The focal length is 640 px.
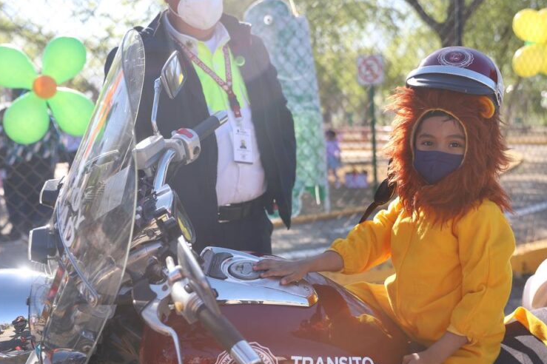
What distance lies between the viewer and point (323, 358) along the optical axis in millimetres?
1512

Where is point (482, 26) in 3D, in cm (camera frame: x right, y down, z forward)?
(510, -381, 1550)

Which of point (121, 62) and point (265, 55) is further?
point (265, 55)

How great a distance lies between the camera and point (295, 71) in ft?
26.1

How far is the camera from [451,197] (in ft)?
5.68

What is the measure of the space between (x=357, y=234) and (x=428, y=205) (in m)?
0.33

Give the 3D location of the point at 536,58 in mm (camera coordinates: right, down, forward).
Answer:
(2747, -1289, 6612)

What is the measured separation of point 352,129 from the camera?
58.9ft

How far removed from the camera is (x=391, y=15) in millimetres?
13512

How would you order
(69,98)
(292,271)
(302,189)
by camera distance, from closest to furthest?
(292,271)
(69,98)
(302,189)

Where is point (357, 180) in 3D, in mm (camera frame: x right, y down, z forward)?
(1475, -19, 11177)

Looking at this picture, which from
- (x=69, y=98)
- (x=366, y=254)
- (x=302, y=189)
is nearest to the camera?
(x=366, y=254)

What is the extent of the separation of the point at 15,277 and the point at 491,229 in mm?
1205

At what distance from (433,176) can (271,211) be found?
1.31 metres

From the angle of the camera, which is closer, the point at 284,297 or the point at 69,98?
the point at 284,297

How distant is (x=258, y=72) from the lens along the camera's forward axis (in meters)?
2.91

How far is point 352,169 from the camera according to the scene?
37.6 feet

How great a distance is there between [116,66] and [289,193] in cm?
156

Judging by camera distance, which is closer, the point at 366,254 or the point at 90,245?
the point at 90,245

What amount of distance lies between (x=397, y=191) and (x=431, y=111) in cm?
29

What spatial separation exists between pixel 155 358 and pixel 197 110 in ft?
4.45

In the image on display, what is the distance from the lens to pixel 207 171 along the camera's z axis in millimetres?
2614

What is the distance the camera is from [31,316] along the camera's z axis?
1458mm
